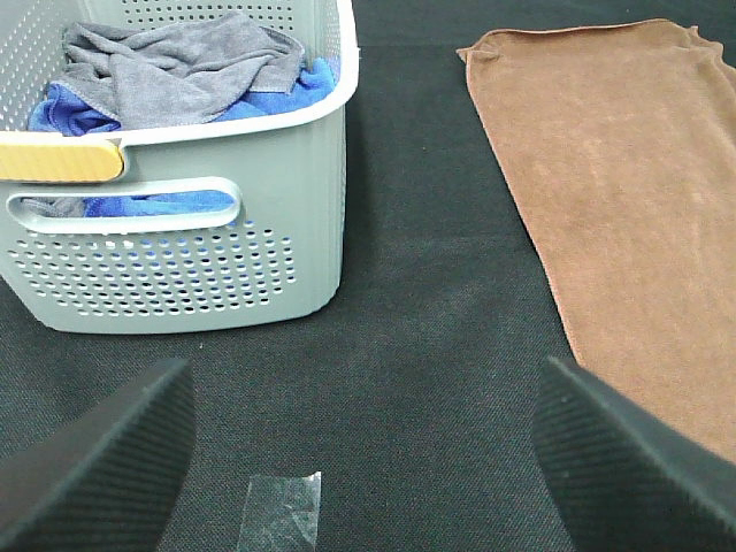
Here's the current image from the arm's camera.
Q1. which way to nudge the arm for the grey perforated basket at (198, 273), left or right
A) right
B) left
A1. B

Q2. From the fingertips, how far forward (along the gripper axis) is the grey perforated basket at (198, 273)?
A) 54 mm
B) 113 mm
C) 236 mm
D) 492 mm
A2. C

